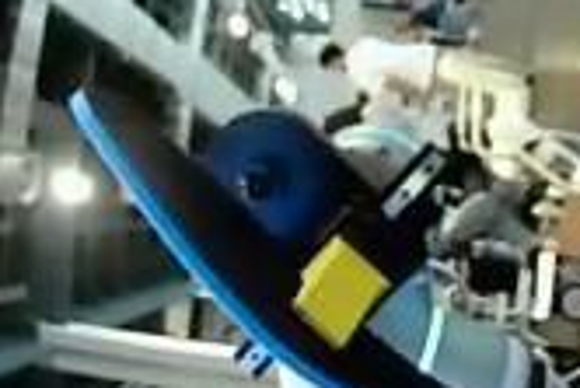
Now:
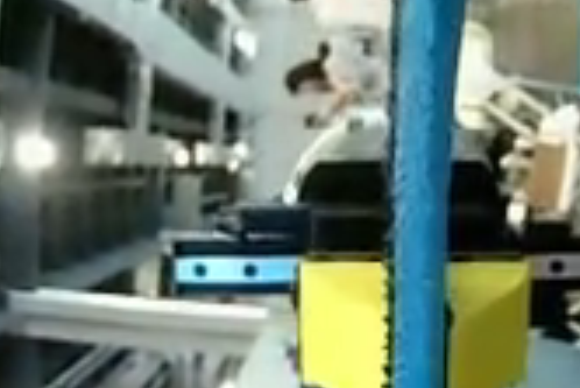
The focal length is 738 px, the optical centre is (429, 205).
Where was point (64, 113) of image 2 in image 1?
[102, 150]
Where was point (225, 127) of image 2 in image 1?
hidden
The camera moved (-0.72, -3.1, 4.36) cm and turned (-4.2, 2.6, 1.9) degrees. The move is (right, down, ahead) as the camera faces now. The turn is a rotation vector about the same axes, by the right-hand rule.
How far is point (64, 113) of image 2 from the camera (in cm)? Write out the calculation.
Same point in image 1: (102, 150)
Lens distortion: too large to triangulate
Depth ≈ 683.3 cm
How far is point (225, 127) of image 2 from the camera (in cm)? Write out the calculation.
Same point in image 1: hidden, so can't triangulate
Depth ≈ 766.9 cm
